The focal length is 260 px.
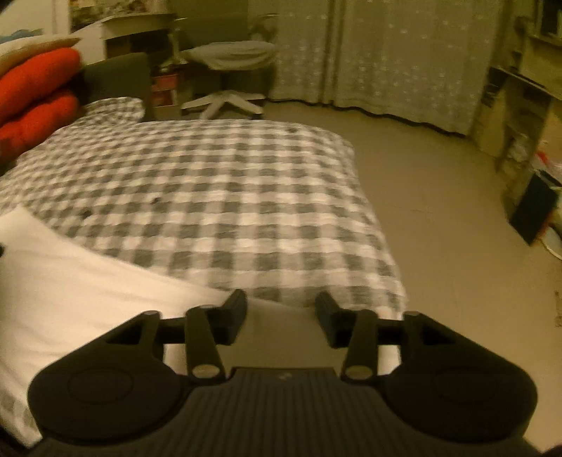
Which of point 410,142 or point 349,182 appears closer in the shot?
point 349,182

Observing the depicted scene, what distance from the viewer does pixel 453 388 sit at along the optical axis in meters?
0.043

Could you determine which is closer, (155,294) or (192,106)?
(155,294)

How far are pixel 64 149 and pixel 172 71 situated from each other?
156.9 cm

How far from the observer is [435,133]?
1611 mm

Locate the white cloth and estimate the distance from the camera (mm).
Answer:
[88,292], 155 mm

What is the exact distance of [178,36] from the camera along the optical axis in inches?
43.85

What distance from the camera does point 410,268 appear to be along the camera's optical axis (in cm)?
71.3

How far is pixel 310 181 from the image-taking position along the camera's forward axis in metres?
0.271

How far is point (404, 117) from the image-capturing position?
62.60 inches

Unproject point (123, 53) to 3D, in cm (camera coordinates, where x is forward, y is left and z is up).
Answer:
(111.3, 99.4, 113.0)

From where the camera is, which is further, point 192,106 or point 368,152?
point 192,106

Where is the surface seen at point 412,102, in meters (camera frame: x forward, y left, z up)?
(1.496, -0.915, 0.920)

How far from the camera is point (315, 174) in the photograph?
281 mm

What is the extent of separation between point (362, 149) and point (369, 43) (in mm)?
804

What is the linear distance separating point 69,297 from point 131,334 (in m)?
0.140

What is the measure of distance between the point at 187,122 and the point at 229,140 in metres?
0.133

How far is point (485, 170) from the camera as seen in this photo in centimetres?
127.8
